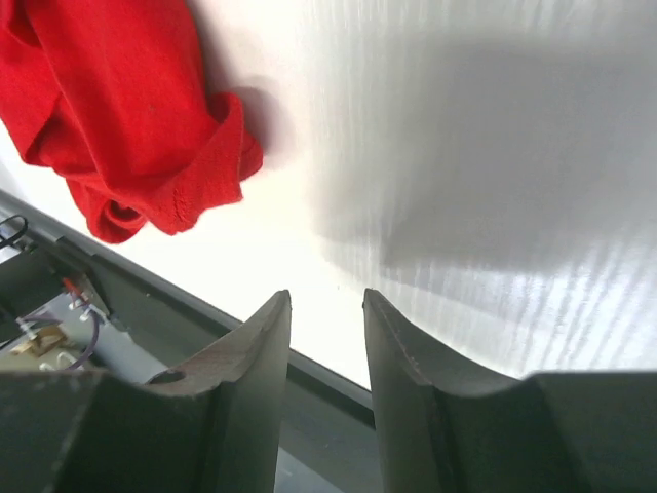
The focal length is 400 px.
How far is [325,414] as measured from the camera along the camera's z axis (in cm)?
26.8

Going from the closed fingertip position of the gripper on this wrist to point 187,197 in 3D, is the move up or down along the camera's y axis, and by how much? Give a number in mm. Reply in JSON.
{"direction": "up", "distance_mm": 37}

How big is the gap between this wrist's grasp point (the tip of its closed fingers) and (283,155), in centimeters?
5.9

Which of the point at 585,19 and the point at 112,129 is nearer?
the point at 585,19

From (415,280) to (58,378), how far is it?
133mm

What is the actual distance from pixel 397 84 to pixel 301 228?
0.260 ft

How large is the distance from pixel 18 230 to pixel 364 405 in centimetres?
46.0

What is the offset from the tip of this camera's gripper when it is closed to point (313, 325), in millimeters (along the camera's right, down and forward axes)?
(-7, 21, 66)

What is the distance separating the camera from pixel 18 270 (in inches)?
16.71

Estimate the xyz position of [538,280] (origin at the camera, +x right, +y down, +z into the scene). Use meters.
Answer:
(0.065, 0.008, 0.122)

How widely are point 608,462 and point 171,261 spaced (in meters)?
0.284

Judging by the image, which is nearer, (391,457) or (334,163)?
(391,457)

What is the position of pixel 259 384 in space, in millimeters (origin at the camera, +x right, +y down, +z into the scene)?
(-15, 27, 83)

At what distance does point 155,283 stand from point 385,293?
0.243 meters

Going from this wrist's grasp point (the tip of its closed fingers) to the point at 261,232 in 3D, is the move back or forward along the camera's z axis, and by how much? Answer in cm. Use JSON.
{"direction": "forward", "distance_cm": 4.5}

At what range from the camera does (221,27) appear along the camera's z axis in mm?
136

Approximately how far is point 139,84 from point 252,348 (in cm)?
11.4

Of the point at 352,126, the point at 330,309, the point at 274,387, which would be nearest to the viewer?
the point at 274,387

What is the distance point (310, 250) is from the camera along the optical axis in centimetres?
18.0

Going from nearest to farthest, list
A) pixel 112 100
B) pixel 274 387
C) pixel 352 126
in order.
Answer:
pixel 274 387
pixel 352 126
pixel 112 100

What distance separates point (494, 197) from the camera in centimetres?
11.5

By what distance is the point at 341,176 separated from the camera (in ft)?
0.474

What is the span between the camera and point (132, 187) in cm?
15.3

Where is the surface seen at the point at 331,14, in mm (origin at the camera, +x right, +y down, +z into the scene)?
(1, -69, 112)

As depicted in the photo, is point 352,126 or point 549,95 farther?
point 352,126

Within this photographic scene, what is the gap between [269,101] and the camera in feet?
0.470

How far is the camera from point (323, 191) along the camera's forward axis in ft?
0.505
